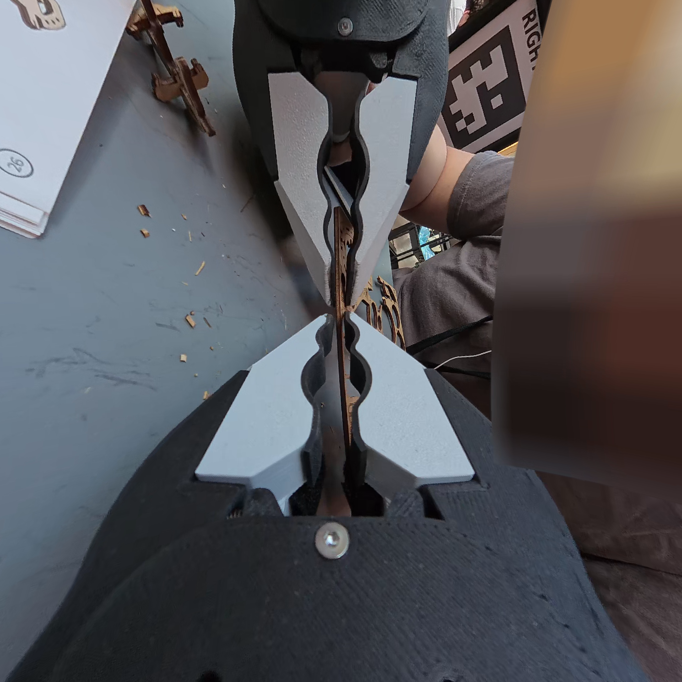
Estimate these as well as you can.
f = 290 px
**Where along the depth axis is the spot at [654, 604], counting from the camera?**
The depth is 0.200 metres.

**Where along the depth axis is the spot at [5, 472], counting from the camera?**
The depth is 0.061 metres.

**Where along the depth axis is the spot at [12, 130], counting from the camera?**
The depth is 0.071 metres.

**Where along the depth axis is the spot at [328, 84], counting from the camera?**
The depth is 0.146 metres.

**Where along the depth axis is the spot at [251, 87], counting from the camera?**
The depth is 0.120 metres.

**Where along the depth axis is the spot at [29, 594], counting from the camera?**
The depth is 0.060 metres.

